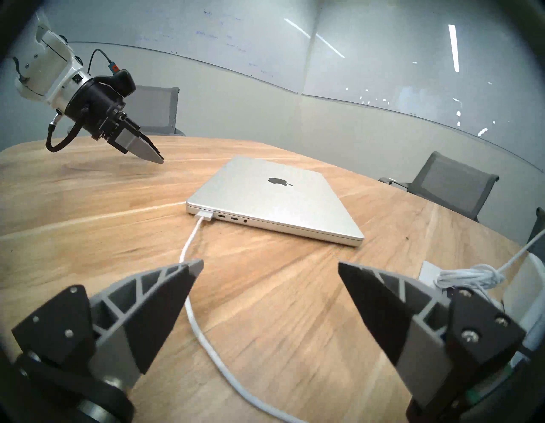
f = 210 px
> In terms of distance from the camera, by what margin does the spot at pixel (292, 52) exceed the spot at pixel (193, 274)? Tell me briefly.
2373 mm more distance.
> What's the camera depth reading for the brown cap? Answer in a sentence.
I can't see the brown cap here.
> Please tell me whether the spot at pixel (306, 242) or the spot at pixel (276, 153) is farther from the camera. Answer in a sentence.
My answer is the spot at pixel (276, 153).
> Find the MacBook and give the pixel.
(274, 204)
